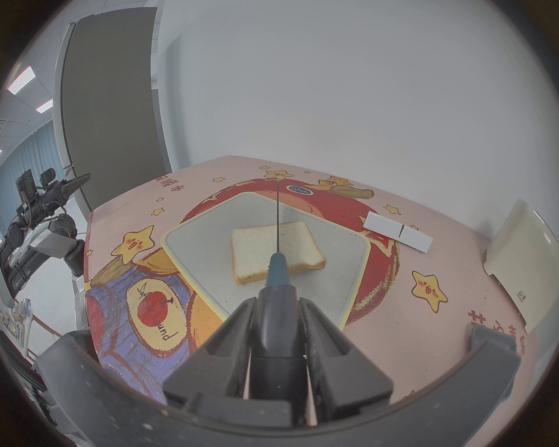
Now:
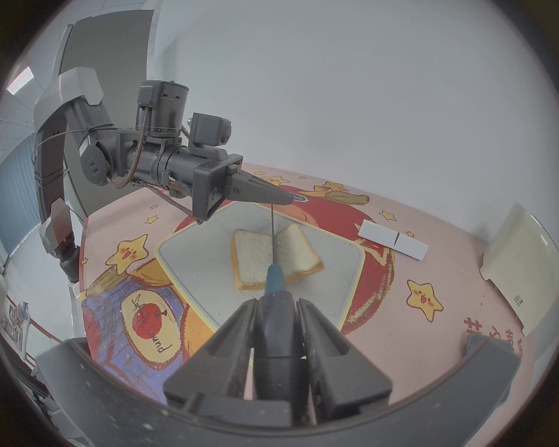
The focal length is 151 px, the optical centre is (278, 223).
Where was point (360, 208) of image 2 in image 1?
[365, 201]
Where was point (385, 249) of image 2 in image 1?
[390, 241]
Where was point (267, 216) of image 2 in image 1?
[273, 208]
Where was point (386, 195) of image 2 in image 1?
[390, 190]
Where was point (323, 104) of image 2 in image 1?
[328, 99]
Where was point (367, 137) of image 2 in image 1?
[371, 132]
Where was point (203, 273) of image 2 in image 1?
[210, 261]
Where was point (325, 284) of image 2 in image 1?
[331, 272]
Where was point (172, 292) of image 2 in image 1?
[179, 280]
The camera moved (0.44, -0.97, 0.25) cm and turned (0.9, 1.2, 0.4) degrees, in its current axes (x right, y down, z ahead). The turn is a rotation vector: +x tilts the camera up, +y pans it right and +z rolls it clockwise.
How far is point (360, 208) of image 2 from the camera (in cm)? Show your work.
Same point in image 1: (365, 201)
Lens distortion: too large to triangulate
Depth ≈ 29.3 cm
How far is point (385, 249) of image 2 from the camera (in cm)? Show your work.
Same point in image 1: (390, 241)
Lens distortion: too large to triangulate
Depth ≈ 19.5 cm
